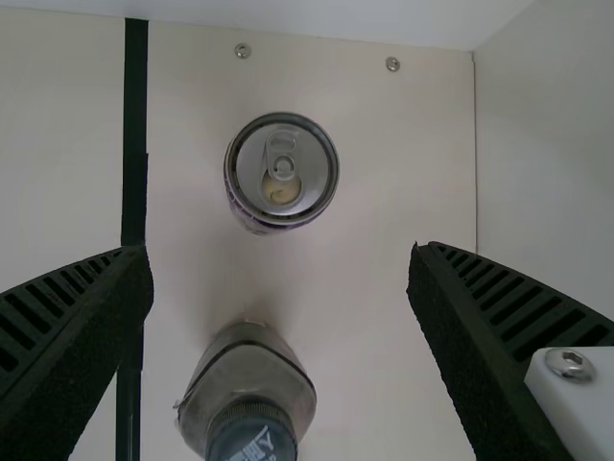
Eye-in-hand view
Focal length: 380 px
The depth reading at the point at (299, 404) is 186 mm.
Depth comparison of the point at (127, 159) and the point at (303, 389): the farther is the point at (127, 159).
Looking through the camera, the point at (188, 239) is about 316 mm away.
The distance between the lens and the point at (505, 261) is 326 mm.
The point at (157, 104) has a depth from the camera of 315 mm.
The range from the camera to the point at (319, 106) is 339 mm.
